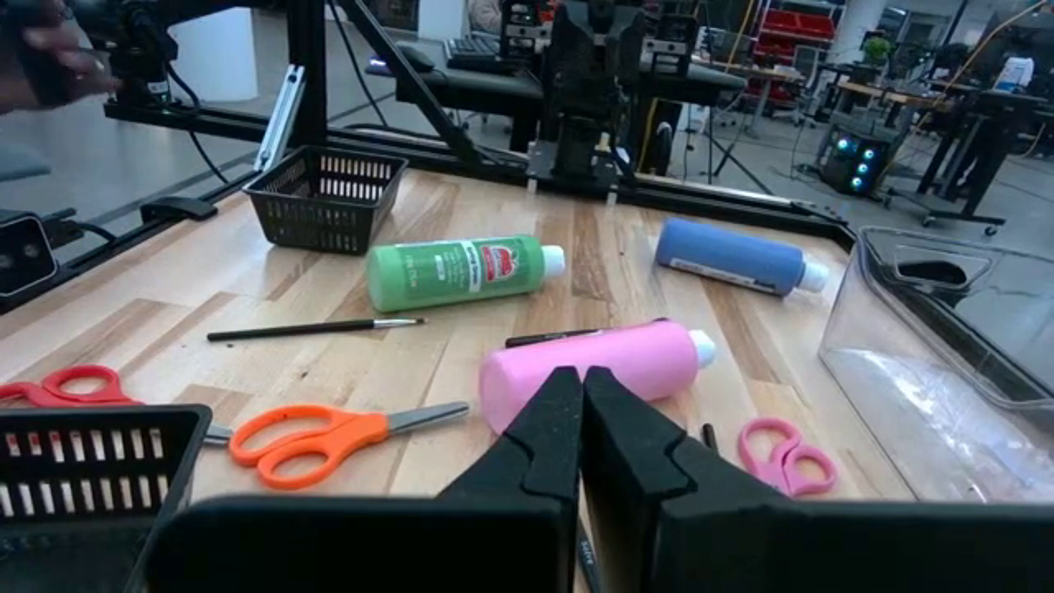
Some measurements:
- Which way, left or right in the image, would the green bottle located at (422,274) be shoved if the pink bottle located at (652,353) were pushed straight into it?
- left
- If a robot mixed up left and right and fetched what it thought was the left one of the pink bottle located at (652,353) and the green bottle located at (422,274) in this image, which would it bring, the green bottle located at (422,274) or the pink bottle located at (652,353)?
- the pink bottle
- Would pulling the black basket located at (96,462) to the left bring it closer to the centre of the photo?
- no
